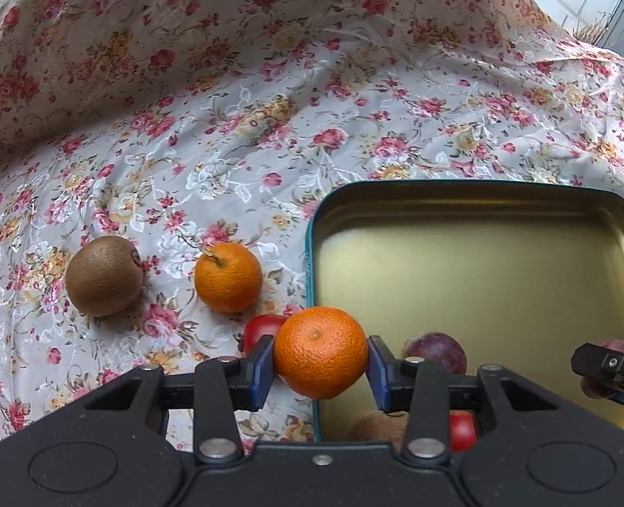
excess range of the point at [324, 44] relative to the point at [494, 286]: 7 cm.
greater camera distance (the point at [546, 6], the point at [338, 402]): The point at [546, 6].
lens-to-point at [37, 295] distance: 22 cm.
